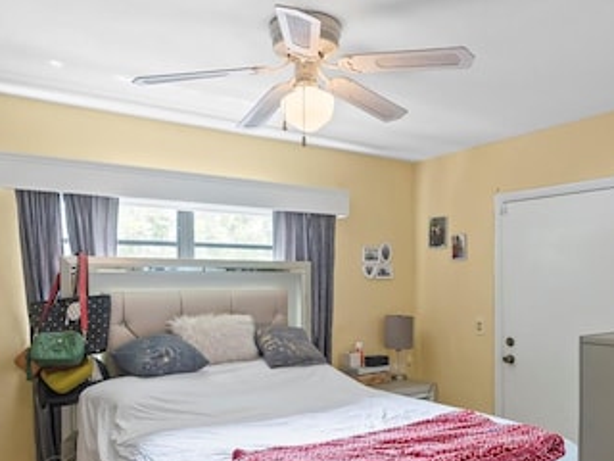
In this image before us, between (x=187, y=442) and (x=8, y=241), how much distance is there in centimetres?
169

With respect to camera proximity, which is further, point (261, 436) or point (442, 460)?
point (261, 436)

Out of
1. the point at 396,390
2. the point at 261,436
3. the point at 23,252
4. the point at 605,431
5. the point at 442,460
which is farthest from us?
the point at 396,390

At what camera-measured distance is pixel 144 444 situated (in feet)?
7.27

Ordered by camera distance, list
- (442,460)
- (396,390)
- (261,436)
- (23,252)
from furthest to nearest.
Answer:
(396,390)
(23,252)
(261,436)
(442,460)

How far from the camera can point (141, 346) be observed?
9.97 feet

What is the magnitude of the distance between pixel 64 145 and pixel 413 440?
2554 mm

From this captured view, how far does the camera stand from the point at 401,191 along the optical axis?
4654 mm

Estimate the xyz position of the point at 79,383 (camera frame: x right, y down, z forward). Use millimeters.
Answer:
(-1220, 834, 2944)

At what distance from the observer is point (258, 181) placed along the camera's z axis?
12.5 ft

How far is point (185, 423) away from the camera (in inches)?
97.4

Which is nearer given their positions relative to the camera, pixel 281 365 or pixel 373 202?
pixel 281 365

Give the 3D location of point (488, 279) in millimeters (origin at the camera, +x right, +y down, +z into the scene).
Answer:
(1349, 374, 3966)

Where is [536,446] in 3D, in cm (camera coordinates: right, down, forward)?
(89, 84, 200)

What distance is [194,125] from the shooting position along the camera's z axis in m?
3.71

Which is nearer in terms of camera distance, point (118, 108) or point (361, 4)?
point (361, 4)

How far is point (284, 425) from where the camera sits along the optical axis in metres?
2.48

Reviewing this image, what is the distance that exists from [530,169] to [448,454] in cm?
244

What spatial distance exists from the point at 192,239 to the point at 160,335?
0.77m

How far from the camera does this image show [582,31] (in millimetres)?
2307

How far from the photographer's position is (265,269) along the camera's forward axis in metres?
3.81

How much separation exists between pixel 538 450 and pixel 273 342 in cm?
179

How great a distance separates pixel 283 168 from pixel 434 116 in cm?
117
